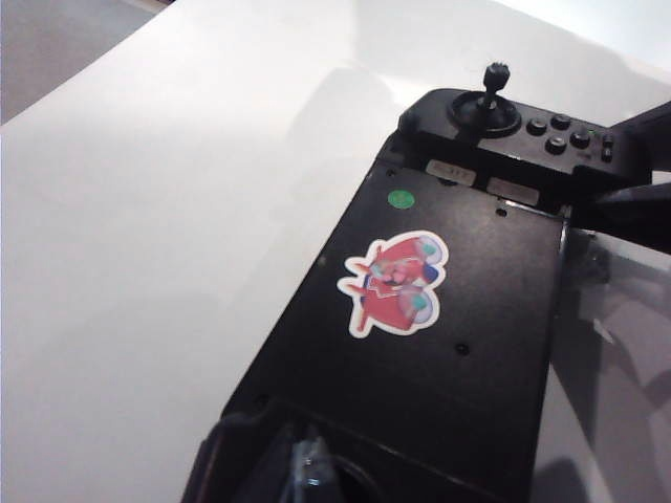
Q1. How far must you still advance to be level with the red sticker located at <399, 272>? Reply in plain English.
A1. The approach depth from the fingertips to the red sticker located at <399, 272> is about 7.2 centimeters.

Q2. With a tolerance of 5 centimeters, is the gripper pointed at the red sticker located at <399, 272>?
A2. yes

